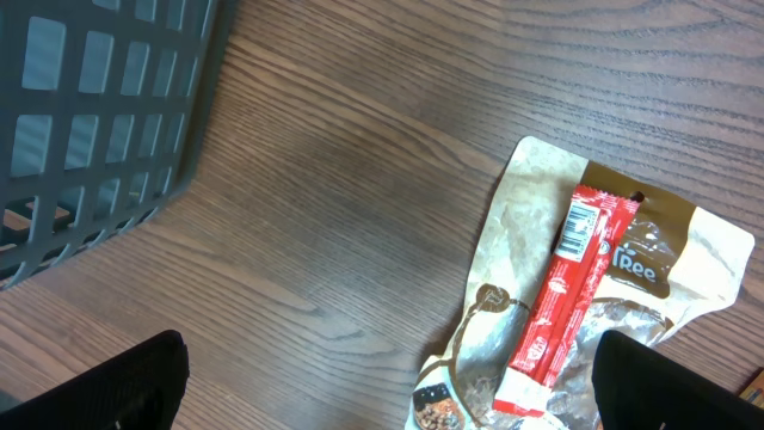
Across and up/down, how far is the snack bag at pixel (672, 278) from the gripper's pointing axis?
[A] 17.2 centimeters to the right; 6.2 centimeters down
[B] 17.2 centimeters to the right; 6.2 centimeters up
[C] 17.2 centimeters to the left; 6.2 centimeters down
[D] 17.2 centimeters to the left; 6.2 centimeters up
A
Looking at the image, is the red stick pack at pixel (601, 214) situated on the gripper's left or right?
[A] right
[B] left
A
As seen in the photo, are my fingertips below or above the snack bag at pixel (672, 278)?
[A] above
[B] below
B
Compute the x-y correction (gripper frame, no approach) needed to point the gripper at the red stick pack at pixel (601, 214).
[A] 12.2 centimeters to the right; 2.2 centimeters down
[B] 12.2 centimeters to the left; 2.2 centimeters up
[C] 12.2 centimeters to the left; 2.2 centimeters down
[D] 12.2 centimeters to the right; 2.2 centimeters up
A
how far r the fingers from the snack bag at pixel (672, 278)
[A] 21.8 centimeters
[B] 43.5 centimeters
A
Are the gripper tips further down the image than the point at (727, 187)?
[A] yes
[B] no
A
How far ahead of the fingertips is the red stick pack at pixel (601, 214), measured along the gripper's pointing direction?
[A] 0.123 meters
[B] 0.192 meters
A
